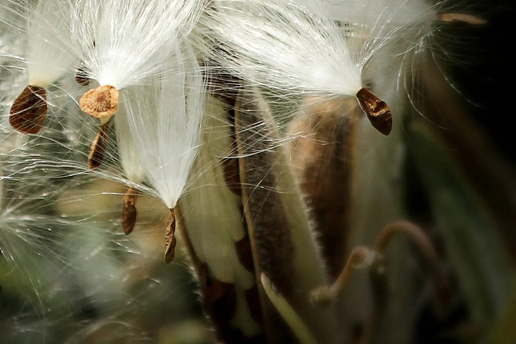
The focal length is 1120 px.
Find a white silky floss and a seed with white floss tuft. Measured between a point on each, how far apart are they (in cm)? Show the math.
White silky floss: pixel (163, 126), depth ≈ 16.1 cm
Seed with white floss tuft: pixel (375, 110), depth ≈ 15.2 cm
Gap in the image plane ≈ 2.9 cm
Depth gap = 16.1 − 15.2 = 0.9 cm
Total distance = √(gap in the image plane² + depth gap²) = √(2.9² + 0.9²) = 3.0 cm
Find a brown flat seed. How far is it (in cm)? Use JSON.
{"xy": [170, 238], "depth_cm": 15.5}
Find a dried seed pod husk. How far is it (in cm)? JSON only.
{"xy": [278, 220], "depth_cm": 17.1}
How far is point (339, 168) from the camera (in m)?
0.181
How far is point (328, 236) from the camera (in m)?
0.190
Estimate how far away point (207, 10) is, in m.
0.162
